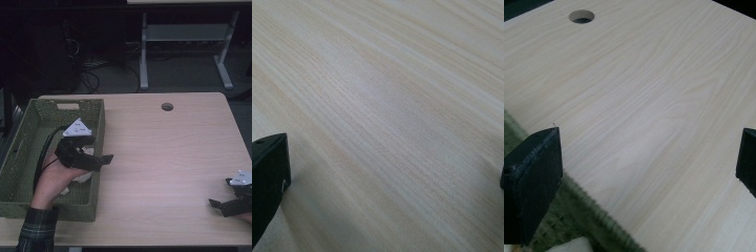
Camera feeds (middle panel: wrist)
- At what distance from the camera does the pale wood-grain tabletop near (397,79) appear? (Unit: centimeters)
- ~12.4 cm
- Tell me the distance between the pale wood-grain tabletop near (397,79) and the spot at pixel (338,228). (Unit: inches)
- ~3.1 in
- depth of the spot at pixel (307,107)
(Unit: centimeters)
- ~11.5 cm
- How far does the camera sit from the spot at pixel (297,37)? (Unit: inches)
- ~5.4 in
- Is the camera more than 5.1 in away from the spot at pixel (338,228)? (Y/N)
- N
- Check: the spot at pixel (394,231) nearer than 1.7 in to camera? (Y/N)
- N
